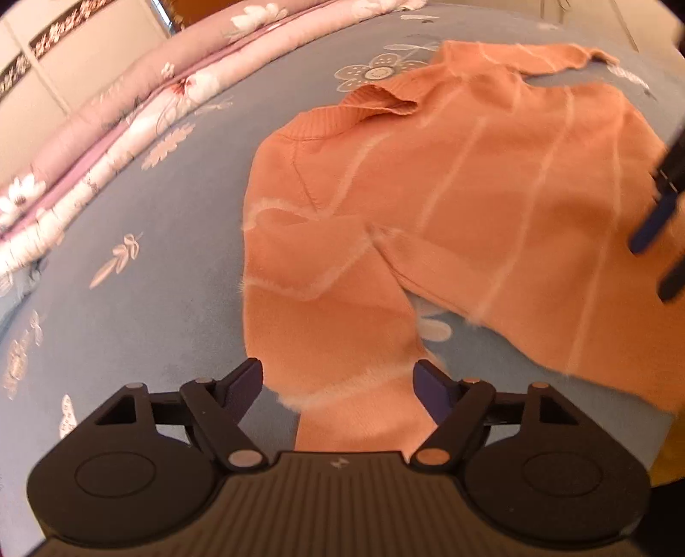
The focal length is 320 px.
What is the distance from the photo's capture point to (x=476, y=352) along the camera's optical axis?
0.675 feet

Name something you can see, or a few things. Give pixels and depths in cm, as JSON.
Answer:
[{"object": "quilt", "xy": [107, 128], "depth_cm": 53.0}, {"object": "bed", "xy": [141, 265], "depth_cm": 37.8}, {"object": "sweater", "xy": [492, 180], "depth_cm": 25.7}]

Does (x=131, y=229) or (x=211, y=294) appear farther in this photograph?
(x=131, y=229)

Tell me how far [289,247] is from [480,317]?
16.3 centimetres

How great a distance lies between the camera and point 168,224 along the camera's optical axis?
40.5cm

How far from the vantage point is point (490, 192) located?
0.822 ft

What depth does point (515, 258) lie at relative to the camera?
21.8cm

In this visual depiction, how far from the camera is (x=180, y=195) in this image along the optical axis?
0.435 metres

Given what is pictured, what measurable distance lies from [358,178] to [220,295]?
0.581 ft

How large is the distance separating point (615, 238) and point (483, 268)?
134mm

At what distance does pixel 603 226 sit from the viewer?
0.679 feet

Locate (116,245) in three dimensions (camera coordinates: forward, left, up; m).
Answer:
(0.431, 0.361, 0.073)

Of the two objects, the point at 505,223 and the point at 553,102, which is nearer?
the point at 505,223

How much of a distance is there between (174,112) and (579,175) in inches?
30.65

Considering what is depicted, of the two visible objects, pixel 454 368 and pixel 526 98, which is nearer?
pixel 454 368

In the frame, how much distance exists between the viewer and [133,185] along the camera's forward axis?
0.527 m

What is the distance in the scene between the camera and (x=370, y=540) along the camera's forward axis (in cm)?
4.2

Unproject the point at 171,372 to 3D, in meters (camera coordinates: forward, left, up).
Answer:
(0.280, 0.164, -0.080)
